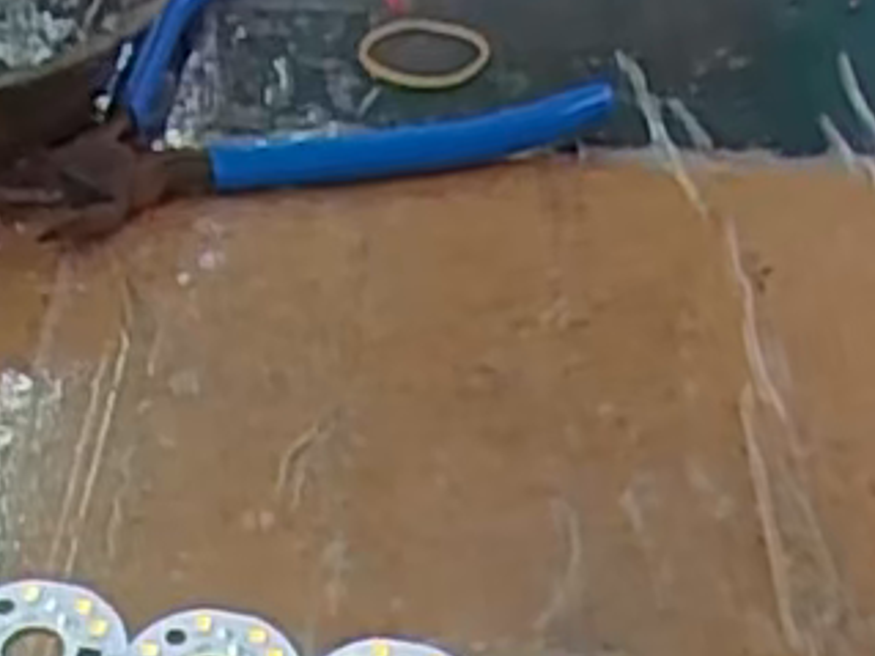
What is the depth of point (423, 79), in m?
0.410
